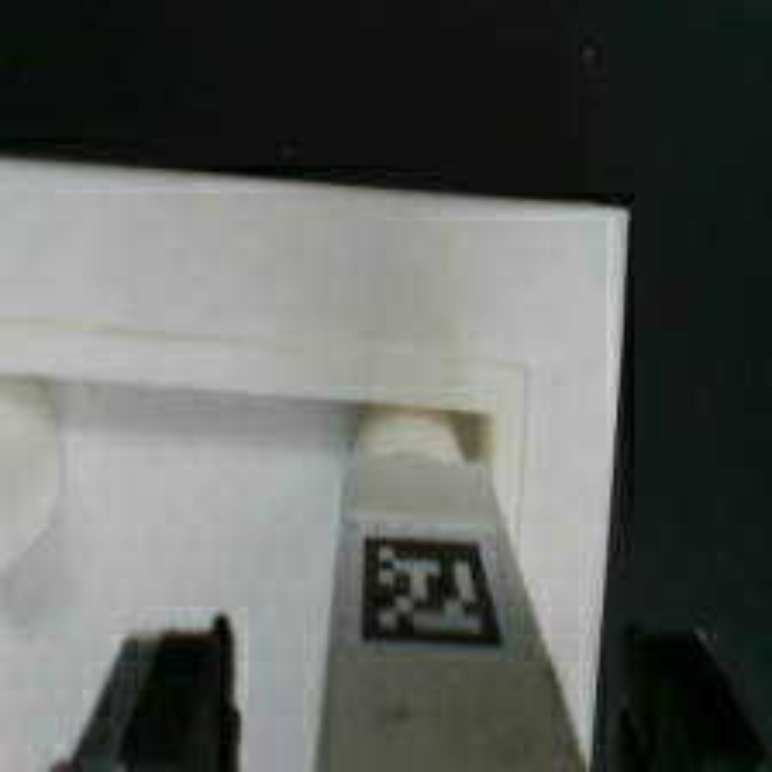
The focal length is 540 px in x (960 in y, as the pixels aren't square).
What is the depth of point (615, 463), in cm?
15.4
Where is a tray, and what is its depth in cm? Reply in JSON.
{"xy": [311, 277], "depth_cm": 12.0}
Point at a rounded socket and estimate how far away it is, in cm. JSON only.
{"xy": [415, 442], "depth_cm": 12.6}
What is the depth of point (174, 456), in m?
0.153
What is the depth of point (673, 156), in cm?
14.4
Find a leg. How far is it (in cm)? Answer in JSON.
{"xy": [429, 594], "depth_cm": 8.7}
